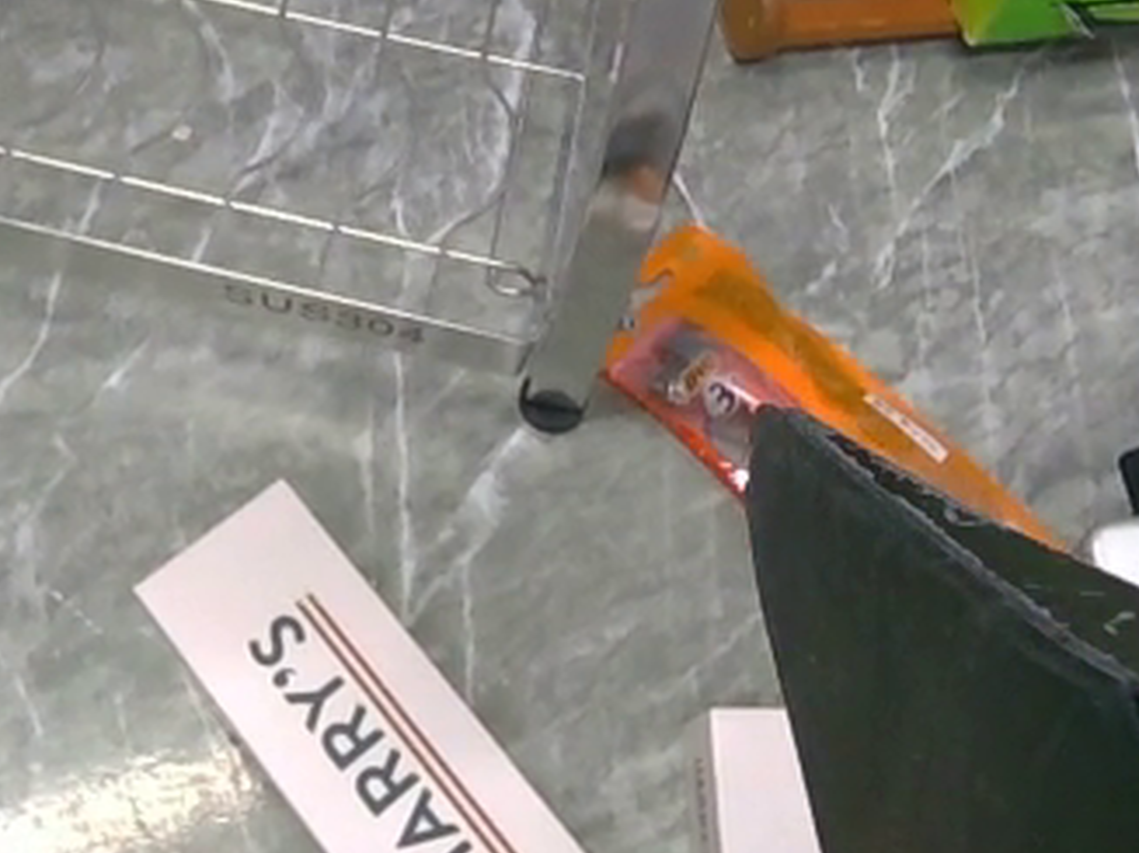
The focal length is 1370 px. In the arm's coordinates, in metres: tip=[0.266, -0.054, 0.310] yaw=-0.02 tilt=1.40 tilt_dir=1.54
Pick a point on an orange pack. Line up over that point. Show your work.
Orange pack: pixel (708, 349)
Where the gripper would land: (318, 806)
Error right in the picture ≈ 0.129 m
Error up in the picture ≈ 0.154 m
Picture right, in the arm's axes = (cos(yaw), sin(yaw)) = (cos(-0.02), sin(-0.02)) = (1.000, -0.020)
Picture up, in the arm's axes = (-sin(yaw), cos(yaw)) = (0.020, 1.000)
Move = error right * picture right + error up * picture up = 0.129 * (1.000, -0.020) + 0.154 * (0.020, 1.000) = (0.132, 0.151) m
New position = tip + move = (0.266, -0.054) + (0.132, 0.151) = (0.398, 0.097) m
Length of the move = sqrt(0.132^2 + 0.151^2) = 0.201 m
Lined up already (within 0.02 m)? 0.201 >= 0.02, so no
